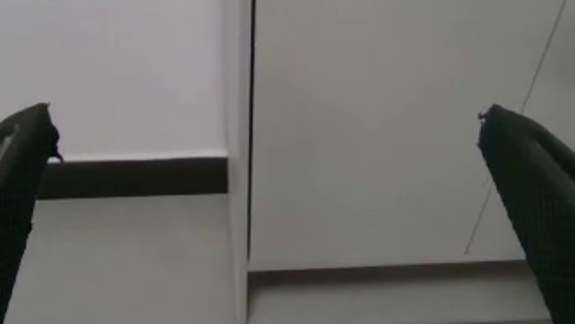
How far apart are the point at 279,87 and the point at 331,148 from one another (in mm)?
70

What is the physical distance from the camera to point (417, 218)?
0.491 metres

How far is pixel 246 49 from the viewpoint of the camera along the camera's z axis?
363mm

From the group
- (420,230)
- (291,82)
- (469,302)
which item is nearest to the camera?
(291,82)

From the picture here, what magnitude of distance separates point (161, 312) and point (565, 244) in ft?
1.774

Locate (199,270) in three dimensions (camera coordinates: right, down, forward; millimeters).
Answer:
(-101, 122, 631)

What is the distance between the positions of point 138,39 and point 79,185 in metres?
0.207

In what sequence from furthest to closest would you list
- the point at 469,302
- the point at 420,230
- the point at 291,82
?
1. the point at 469,302
2. the point at 420,230
3. the point at 291,82

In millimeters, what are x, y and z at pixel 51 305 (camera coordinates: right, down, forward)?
(-255, 155, 583)

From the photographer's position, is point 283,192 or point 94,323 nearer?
point 283,192

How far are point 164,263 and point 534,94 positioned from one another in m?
0.412

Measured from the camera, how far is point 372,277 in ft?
2.078

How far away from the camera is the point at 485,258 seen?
549 millimetres

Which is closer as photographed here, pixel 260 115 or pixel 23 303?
pixel 260 115

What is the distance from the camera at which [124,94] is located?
610mm

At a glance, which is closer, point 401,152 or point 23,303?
point 401,152

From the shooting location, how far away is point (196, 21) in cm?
57.1

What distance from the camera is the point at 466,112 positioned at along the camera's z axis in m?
0.423

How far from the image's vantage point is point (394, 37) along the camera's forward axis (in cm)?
37.3

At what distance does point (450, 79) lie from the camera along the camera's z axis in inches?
15.80

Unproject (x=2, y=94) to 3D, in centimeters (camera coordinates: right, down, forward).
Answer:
(-31.4, -7.3, 58.5)

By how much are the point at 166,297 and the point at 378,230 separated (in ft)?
0.824

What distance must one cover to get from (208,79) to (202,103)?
3.3cm
